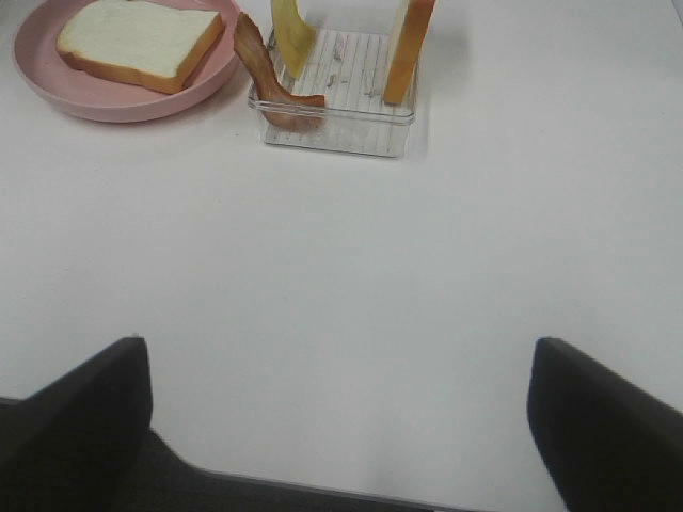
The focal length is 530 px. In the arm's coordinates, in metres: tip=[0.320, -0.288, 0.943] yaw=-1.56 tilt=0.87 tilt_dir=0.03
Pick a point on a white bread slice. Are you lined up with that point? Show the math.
White bread slice: pixel (151, 45)
Going straight down, the gripper lands at: (341, 472)
Error right in the image ~ -0.168 m
Error up in the image ~ 0.350 m
Image right, in the arm's axes = (cos(yaw), sin(yaw)) = (cos(-1.56), sin(-1.56)) = (0.011, -1.000)
Image up, in the arm's axes = (-sin(yaw), cos(yaw)) = (1.000, 0.011)
Move = error right * image right + error up * image up = -0.168 * (0.011, -1.000) + 0.350 * (1.000, 0.011) = (0.348, 0.172) m
New position = tip + move = (0.320, -0.288) + (0.348, 0.172) = (0.668, -0.116) m
Distance to move = sqrt(0.348**2 + 0.172**2) = 0.388 m
Lined up (within 0.02 m)? 0.388 >= 0.02, so no
